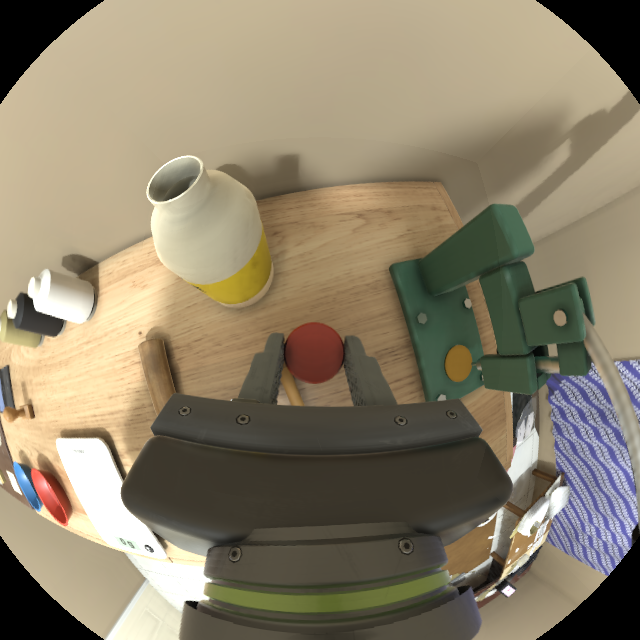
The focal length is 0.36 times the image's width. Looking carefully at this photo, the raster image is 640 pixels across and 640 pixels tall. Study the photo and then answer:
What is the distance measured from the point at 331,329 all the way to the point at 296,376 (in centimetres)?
3.9

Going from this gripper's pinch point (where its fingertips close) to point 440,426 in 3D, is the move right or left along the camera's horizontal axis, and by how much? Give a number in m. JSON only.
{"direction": "right", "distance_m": 0.044}

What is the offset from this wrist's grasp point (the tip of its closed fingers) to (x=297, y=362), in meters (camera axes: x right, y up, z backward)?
(-0.010, -0.009, 0.014)

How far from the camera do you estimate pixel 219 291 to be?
16.9cm

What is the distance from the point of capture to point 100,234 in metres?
0.185

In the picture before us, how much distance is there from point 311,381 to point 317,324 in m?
0.038

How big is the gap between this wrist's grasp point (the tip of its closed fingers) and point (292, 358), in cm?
2.0

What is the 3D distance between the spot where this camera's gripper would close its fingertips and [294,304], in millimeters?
95

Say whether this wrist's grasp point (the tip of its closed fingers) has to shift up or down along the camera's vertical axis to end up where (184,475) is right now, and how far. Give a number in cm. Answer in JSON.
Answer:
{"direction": "down", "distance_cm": 2.0}

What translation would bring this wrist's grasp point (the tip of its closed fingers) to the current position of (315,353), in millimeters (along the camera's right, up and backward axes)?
(1, -3, 12)

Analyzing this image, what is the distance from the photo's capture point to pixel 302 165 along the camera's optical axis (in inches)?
8.80

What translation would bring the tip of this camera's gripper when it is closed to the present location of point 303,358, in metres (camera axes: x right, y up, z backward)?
(-0.007, -0.006, 0.013)

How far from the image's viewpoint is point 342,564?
23 millimetres

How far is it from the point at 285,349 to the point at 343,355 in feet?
0.126

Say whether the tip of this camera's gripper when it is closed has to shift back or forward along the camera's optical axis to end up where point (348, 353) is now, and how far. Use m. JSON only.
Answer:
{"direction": "back", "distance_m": 0.018}

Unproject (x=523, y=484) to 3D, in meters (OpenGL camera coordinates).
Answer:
(1.545, -1.249, -0.948)

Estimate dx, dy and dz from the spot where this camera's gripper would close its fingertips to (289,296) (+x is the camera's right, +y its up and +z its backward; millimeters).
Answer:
(-29, 44, -86)

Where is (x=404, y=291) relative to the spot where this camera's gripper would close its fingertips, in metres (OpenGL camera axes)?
(0.098, 0.051, -0.082)

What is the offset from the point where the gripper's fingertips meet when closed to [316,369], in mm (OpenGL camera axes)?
(2, -13, 14)

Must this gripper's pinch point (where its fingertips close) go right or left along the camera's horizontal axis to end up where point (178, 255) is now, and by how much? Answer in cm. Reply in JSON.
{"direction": "left", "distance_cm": 7.7}
